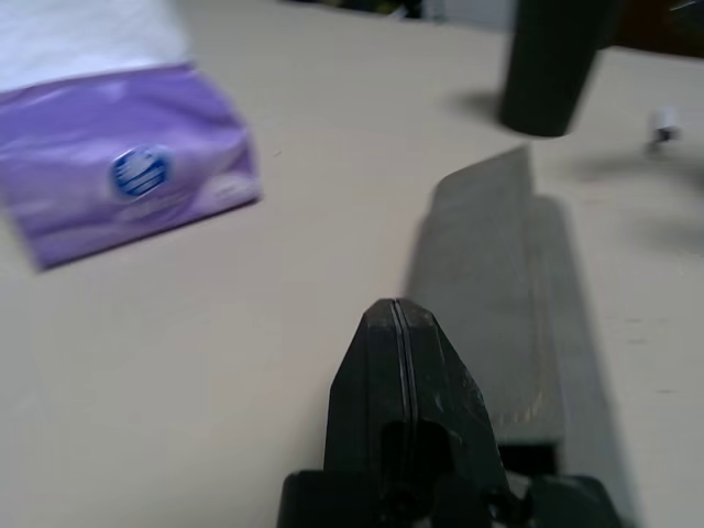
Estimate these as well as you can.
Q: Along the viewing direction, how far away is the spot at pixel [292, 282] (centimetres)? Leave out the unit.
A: 20.0
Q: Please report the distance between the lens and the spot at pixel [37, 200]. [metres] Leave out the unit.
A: 0.186
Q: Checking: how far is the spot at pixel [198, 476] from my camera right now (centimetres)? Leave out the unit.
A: 13.0
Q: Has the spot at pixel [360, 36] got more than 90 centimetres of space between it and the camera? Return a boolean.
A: false
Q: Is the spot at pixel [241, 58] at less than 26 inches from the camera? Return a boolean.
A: true
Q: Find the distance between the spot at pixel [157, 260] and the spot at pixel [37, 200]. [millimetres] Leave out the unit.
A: 56
